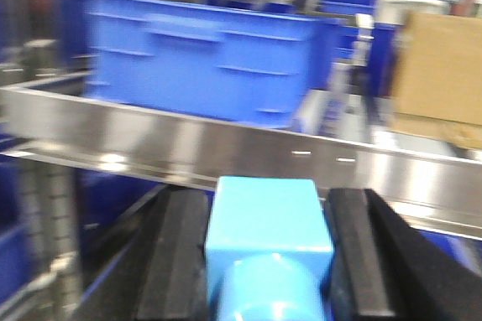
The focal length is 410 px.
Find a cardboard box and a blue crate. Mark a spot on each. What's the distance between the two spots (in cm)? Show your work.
Cardboard box: at (463, 84), depth ≈ 61.4 cm
Blue crate: at (195, 59), depth ≈ 56.8 cm
Offset across the image ≈ 38.9 cm
Depth offset = 61.4 − 56.8 = 4.6 cm
Straight-line distance = √(offset across the image² + depth offset²) = √(38.9² + 4.6²) = 39.2 cm
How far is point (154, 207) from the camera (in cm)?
10.7
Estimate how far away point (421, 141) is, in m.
0.630
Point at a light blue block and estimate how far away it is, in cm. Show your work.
Position in the image: (269, 251)
Edges: (206, 249), (332, 249)
Size in the image = 332 − 206 = 126 px
Real size ≈ 2.8 cm
Distance from the camera = focal length × real size ÷ size in the image = 410 × 2.8 ÷ 126 = 9.1 cm
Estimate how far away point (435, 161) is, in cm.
52.6
